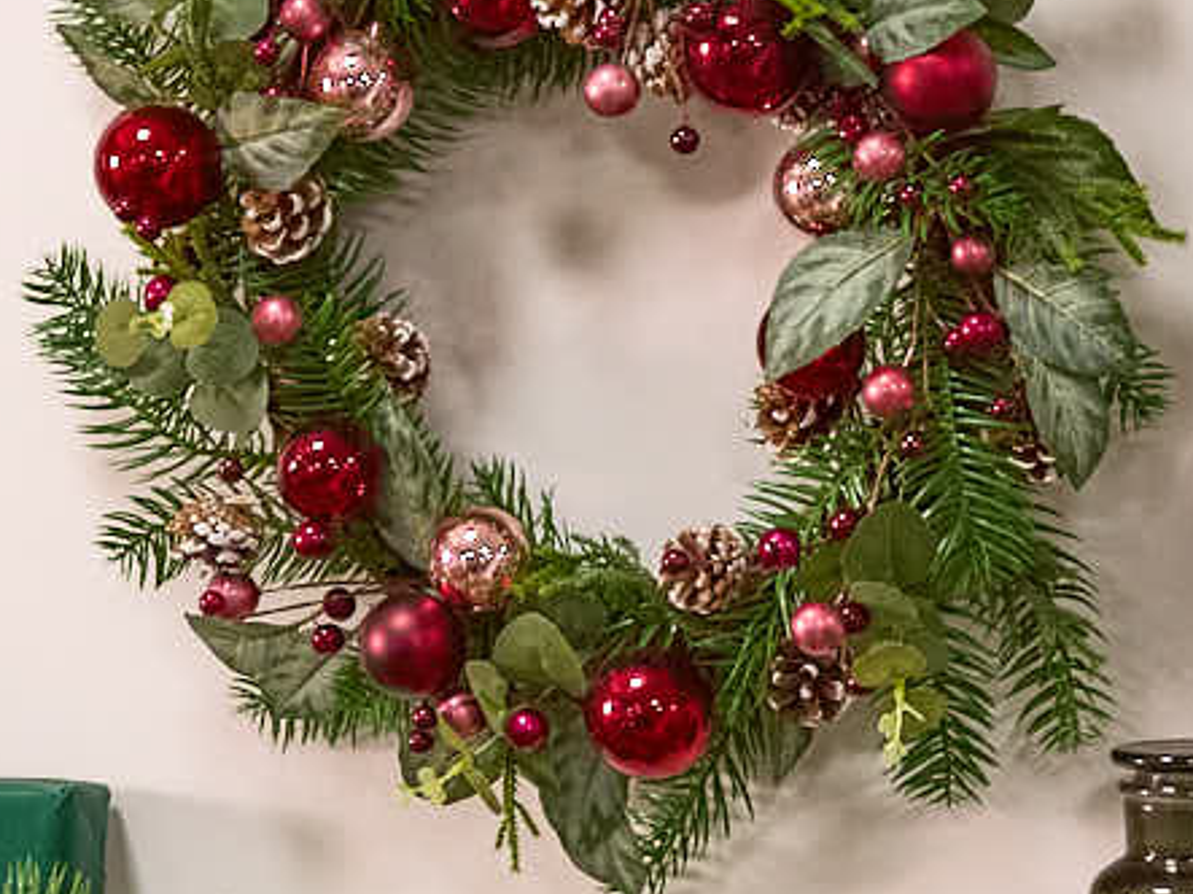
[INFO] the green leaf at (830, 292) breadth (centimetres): 3.9
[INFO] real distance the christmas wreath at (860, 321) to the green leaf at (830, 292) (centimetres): 1.7
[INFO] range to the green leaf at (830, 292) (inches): 62.5
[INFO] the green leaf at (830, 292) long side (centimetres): 7.5
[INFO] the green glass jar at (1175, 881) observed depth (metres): 1.559
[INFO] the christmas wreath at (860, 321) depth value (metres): 1.583
